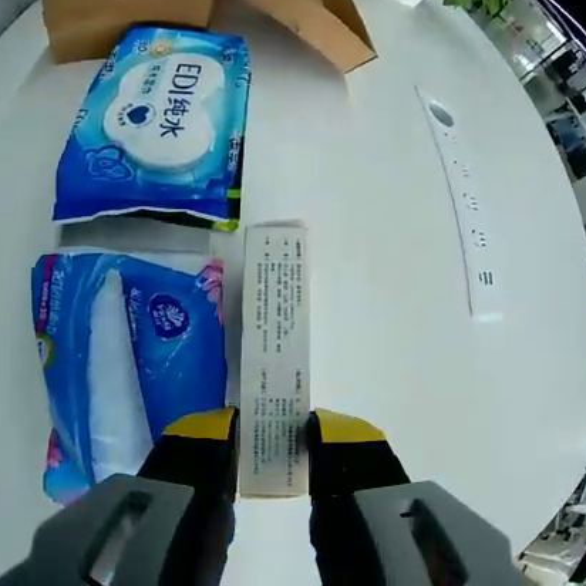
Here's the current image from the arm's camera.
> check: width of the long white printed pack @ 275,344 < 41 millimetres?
Yes
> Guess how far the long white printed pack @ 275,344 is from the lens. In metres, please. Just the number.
0.117
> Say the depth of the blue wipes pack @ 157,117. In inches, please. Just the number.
6.2
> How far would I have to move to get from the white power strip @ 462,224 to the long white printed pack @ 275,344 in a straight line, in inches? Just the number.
9.8
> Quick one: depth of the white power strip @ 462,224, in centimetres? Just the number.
25.8
